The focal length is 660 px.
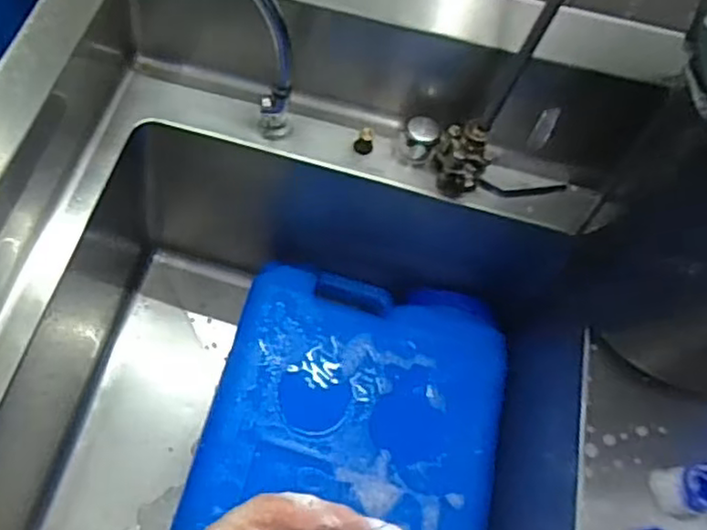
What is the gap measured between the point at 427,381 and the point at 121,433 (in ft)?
1.289

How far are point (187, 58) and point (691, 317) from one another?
0.568 meters

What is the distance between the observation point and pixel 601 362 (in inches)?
27.17

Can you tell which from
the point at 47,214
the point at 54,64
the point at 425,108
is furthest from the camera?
the point at 425,108

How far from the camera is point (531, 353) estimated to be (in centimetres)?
83.7

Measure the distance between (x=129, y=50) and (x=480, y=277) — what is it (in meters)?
0.500

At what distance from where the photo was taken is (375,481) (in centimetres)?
71.5

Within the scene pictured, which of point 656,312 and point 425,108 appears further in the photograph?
point 425,108

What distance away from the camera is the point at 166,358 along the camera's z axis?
88.8cm

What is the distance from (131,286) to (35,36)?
44.0cm

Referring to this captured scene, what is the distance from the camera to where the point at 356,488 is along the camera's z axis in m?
0.707

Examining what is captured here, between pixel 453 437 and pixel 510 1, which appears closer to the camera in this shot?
pixel 510 1

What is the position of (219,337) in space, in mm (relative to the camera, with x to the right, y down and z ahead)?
(-192, 103, 923)

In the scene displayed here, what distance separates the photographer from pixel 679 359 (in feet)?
2.214

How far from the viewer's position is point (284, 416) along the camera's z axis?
73.1 cm

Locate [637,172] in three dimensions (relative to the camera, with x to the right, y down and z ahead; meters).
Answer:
(0.231, -0.078, 0.630)

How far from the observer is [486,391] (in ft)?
2.677

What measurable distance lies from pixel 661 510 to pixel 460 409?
0.206m

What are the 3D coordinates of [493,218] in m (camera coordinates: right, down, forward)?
(0.151, -0.054, 0.817)

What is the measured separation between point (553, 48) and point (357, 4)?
191 millimetres

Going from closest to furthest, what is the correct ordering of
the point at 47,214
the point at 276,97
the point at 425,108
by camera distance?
the point at 47,214 → the point at 276,97 → the point at 425,108

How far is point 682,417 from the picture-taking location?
682 millimetres

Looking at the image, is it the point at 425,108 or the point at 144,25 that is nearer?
the point at 144,25
